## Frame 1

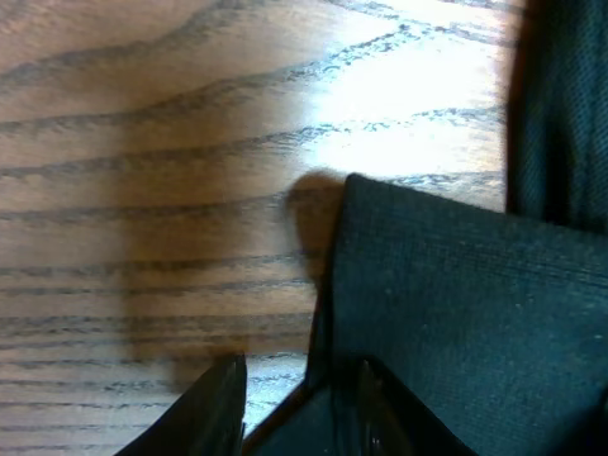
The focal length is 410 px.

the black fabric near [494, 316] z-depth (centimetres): 9.3
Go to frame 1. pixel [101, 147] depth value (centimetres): 8.3
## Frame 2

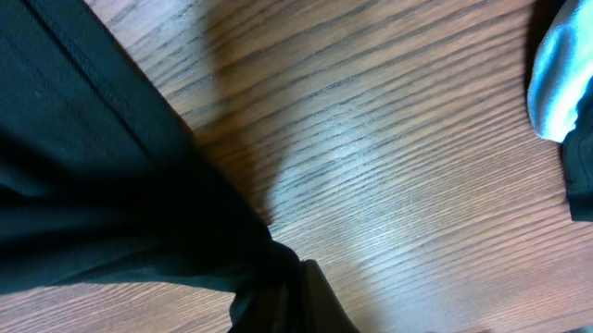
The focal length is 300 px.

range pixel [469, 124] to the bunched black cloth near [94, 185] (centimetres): 18.8
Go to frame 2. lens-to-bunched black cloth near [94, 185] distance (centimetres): 14.3
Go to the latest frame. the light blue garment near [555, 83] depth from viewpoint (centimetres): 12.2
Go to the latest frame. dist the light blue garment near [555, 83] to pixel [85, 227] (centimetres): 22.7
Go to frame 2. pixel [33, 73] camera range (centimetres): 11.4
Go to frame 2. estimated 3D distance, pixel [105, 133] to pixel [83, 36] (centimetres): 3.9
